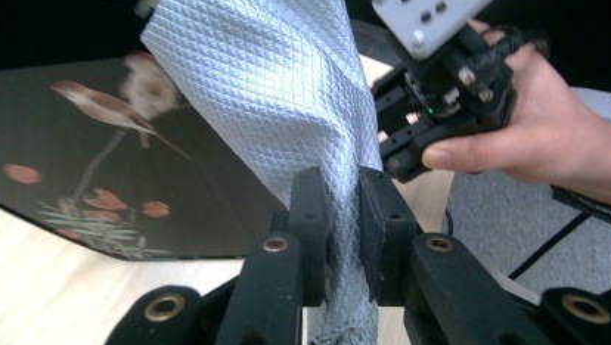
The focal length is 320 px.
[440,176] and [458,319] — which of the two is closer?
[458,319]

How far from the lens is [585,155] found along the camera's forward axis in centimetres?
18.1

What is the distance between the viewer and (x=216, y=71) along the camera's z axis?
94mm

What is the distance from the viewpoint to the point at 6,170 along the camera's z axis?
0.167 m

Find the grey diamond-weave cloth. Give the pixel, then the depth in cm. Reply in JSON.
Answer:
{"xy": [275, 92], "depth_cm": 9.2}

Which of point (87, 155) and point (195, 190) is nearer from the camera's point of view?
point (87, 155)

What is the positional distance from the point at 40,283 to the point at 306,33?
0.952 feet

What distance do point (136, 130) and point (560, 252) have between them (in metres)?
1.258

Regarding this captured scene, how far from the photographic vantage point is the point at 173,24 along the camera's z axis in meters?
0.090

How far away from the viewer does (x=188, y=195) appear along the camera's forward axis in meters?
0.195

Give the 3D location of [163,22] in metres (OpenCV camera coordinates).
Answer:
(-0.040, -0.042, 0.089)

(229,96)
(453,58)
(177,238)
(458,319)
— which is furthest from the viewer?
(177,238)

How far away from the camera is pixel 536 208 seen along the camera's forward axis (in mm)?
1069

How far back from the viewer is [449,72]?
0.159m

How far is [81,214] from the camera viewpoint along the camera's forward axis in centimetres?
20.1

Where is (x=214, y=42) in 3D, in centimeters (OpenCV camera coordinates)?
(-2.6, -3.7, 9.1)

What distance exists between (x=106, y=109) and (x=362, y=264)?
12.8 centimetres

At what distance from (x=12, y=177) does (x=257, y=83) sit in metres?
0.166
